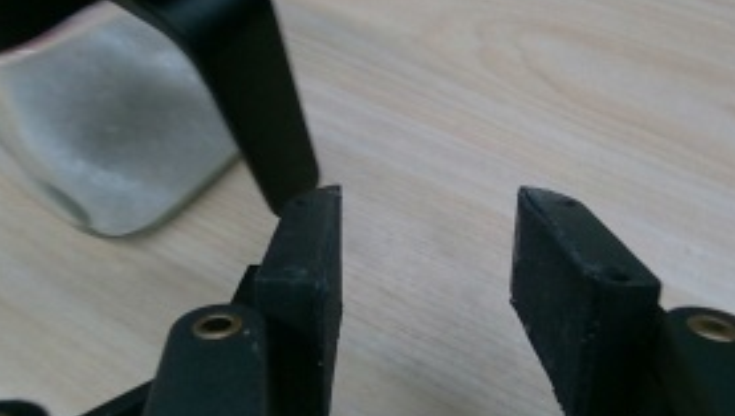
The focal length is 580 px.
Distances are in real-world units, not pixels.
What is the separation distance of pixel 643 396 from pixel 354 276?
8.3 centimetres

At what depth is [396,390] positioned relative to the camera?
131 mm

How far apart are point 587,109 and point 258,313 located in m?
0.139

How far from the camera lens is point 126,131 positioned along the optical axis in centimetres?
17.6

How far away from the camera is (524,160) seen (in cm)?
16.5

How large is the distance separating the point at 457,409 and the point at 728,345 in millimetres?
74

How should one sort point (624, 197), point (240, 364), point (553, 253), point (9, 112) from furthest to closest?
point (9, 112) → point (624, 197) → point (553, 253) → point (240, 364)

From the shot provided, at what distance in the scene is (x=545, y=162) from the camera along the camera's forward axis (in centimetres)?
16.5

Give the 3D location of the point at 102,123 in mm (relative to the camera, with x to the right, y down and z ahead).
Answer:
(-82, -26, 178)

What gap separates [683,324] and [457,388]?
7.1 cm

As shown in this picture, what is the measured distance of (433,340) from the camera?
5.42 inches

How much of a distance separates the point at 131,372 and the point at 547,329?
99mm

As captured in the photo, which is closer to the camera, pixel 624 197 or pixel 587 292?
pixel 587 292

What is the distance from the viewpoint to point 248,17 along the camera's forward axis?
0.099 meters

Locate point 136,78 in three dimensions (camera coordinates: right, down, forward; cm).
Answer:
(-7.5, -4.3, 18.9)

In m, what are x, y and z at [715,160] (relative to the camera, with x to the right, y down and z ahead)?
(0.100, -0.014, 0.163)

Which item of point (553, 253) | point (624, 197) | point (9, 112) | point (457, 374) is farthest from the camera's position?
point (9, 112)

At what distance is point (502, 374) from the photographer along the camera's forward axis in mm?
133

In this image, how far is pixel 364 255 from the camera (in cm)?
15.1

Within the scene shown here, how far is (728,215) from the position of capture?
0.153 m

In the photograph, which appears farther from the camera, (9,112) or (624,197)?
(9,112)

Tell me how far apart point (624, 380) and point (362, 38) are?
149 mm
